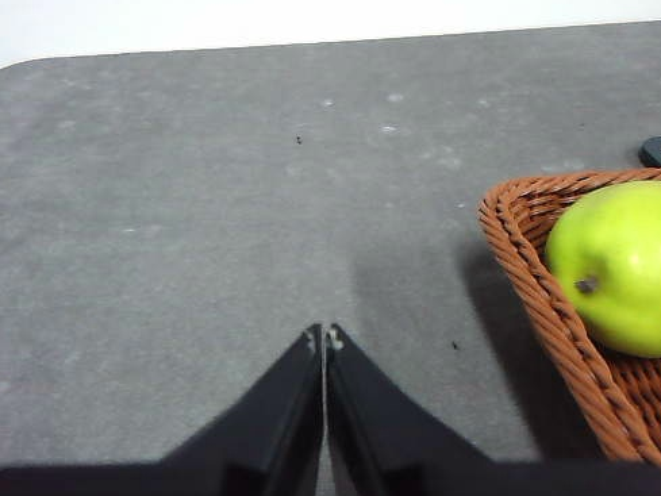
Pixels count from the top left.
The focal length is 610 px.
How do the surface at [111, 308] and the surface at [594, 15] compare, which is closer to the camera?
the surface at [111, 308]
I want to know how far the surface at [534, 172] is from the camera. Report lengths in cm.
45 cm
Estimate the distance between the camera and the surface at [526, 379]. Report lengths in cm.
28 cm
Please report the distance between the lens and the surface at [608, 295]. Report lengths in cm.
24 cm
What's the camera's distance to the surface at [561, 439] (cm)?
26 cm
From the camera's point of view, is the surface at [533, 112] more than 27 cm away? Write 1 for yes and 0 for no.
1
